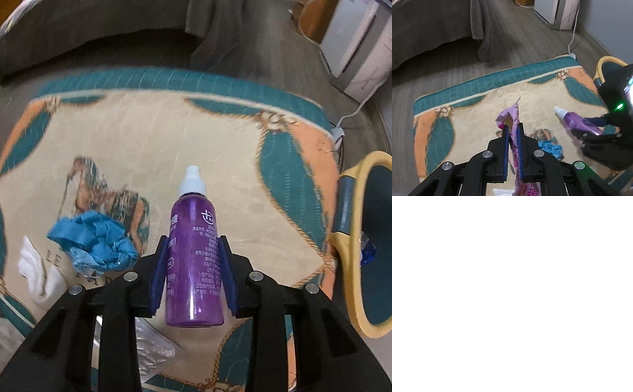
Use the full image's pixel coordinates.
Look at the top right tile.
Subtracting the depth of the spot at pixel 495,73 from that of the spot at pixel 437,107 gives -6 cm.
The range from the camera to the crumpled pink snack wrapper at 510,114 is 13 cm.
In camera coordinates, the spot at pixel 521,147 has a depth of 8 cm.
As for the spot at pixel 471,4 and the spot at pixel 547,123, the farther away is the spot at pixel 471,4.
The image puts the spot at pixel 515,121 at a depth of 12 cm.
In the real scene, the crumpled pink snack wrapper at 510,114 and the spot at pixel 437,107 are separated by 24 cm, point to point.
